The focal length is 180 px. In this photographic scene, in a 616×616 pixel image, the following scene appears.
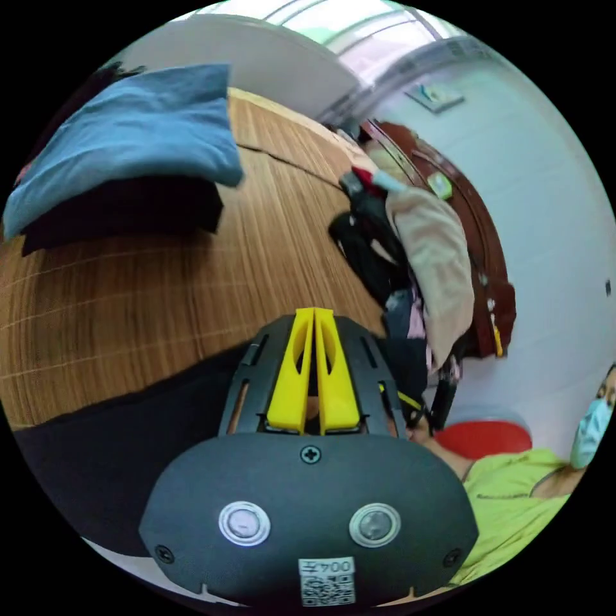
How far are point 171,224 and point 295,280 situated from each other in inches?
11.12

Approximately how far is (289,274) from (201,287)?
0.197 m

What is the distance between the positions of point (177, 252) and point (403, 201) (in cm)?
84.0

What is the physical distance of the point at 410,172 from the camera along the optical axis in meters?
1.298

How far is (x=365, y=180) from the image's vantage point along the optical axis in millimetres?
783

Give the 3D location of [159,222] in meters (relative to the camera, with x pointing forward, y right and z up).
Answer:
(0.215, -0.252, 0.153)

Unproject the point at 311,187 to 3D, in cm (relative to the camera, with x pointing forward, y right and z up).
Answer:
(60.2, 0.7, 49.1)

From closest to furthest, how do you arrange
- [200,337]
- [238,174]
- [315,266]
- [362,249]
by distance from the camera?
[238,174], [200,337], [315,266], [362,249]

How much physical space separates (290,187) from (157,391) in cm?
64.6

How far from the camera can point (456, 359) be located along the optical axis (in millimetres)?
1133

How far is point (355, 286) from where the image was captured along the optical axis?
1.836 feet

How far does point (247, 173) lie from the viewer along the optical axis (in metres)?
0.415

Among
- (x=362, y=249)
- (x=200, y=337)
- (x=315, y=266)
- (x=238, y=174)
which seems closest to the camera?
(x=238, y=174)

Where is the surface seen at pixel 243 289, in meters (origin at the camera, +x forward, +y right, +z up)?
(0.326, -0.125, 0.047)

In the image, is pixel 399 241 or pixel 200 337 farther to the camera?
pixel 399 241

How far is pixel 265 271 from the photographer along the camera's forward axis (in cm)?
36.8

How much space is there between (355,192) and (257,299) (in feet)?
2.691

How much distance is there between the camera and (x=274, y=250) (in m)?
0.399

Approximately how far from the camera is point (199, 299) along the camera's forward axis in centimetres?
26.8

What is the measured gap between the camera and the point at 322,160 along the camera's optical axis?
0.789 m

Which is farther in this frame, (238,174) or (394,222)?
(394,222)

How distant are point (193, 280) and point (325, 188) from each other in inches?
26.71

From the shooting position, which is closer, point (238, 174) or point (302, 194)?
point (238, 174)
